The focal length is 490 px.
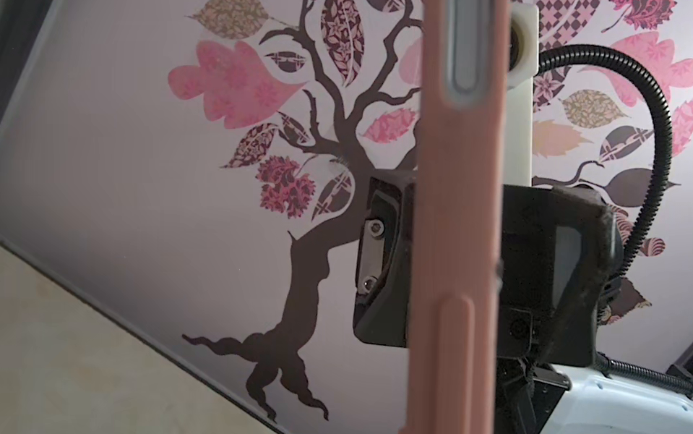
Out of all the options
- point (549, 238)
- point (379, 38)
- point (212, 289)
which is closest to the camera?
point (549, 238)

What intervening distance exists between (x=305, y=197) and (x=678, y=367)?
58.0cm

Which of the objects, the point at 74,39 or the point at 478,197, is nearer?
the point at 478,197

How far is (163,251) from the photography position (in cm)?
77.3

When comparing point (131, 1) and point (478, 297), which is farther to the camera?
point (131, 1)

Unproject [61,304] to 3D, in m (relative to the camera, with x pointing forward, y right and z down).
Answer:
(0.700, -0.366, 0.111)

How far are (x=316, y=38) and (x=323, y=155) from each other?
14.3 cm

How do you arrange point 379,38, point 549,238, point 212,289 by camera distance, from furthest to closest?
point 212,289 → point 379,38 → point 549,238

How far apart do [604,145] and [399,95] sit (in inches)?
11.22

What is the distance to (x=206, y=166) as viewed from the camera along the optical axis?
2.423 feet

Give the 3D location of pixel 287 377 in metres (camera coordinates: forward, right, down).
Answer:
(0.765, -0.086, 0.235)

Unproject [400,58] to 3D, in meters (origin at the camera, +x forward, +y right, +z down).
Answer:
(0.658, 0.078, -0.197)

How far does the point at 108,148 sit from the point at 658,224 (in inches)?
30.99

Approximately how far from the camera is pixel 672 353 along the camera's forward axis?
63.4cm

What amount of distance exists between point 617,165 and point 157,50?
0.646 metres

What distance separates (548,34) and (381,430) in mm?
592

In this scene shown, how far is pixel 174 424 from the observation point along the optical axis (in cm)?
62.4

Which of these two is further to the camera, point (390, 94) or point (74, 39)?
point (74, 39)

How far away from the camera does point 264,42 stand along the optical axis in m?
0.694

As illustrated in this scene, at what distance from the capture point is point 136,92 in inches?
29.27

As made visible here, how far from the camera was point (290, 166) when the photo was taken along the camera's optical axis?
2.338 feet

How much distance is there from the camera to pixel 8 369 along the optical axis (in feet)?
1.900

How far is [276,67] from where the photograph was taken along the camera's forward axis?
0.696m
